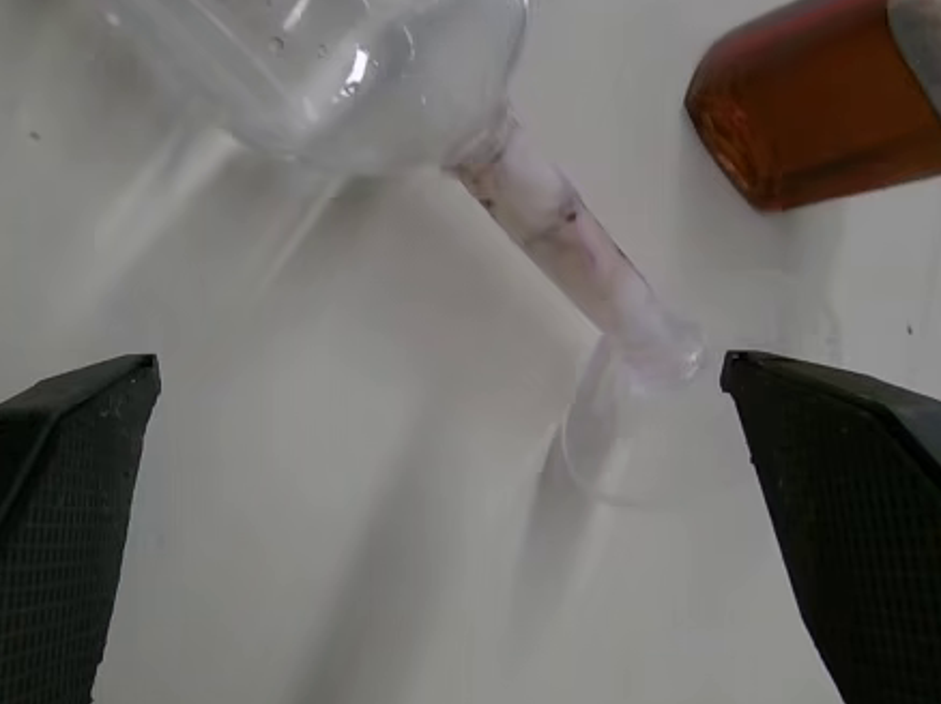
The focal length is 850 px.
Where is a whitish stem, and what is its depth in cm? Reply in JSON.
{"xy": [520, 187], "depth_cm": 17.4}
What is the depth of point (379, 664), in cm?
18.1
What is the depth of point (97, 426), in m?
0.082
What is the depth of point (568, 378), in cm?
22.6
